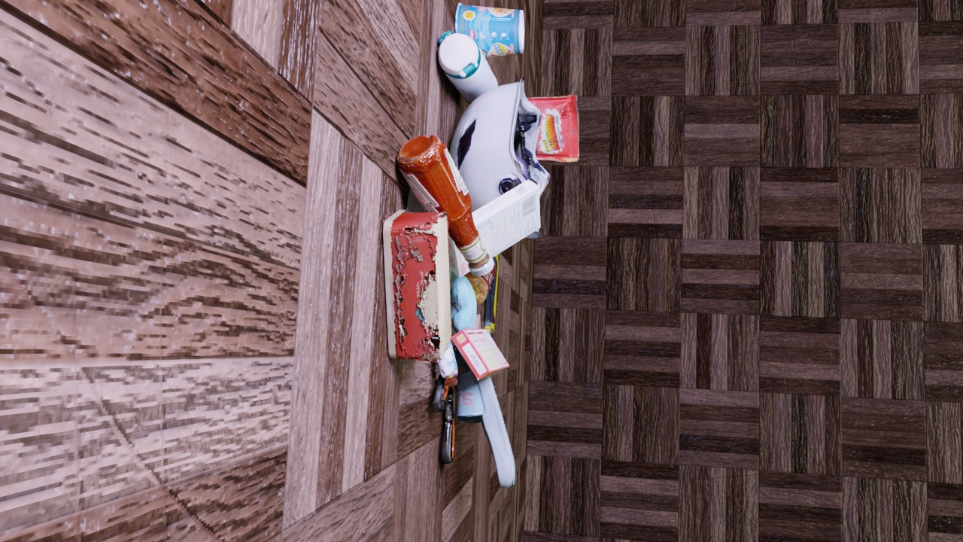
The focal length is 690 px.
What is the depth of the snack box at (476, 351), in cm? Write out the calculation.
Opposite edges: (465, 329), (492, 374)
Physical size parallel to the image plane ≈ 8.5 cm
Size in the image = √((492 − 465)² + (374 − 329)²) = 52 px
Depth = focal length × physical size ÷ size in the image = 690 × 8.5 ÷ 52 = 112.8 cm
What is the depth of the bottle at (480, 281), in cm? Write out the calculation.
Opposite edges: (467, 279), (498, 260)
Physical size parallel to the image plane ≈ 6.8 cm
Size in the image = √((498 − 467)² + (279 − 260)²) = 36 px
Depth = focal length × physical size ÷ size in the image = 690 × 6.8 ÷ 36 = 130.3 cm
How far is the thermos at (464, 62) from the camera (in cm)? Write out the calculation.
Opposite edges: (445, 32), (483, 93)
Physical size parallel to the image plane ≈ 11.4 cm
Size in the image = √((483 − 445)² + (93 − 32)²) = 72 px
Depth = focal length × physical size ÷ size in the image = 690 × 11.4 ÷ 72 = 109.2 cm
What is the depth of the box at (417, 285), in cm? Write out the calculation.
Opposite edges: (415, 211), (419, 360)
Physical size parallel to the image plane ≈ 17.4 cm
Size in the image = √((419 − 415)² + (360 − 211)²) = 149 px
Depth = focal length × physical size ÷ size in the image = 690 × 17.4 ÷ 149 = 80.6 cm
